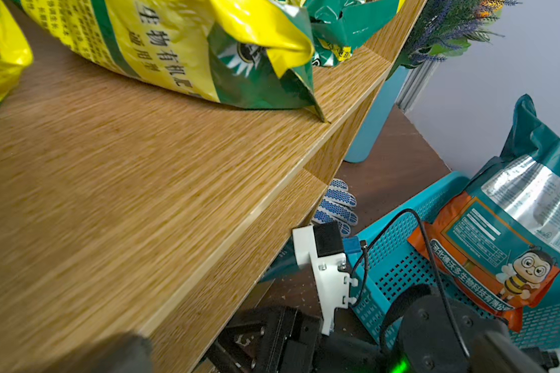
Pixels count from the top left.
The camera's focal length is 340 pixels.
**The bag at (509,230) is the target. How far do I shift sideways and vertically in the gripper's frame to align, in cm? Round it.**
27 cm to the right, then 19 cm down

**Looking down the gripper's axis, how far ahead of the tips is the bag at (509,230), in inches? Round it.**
12 in

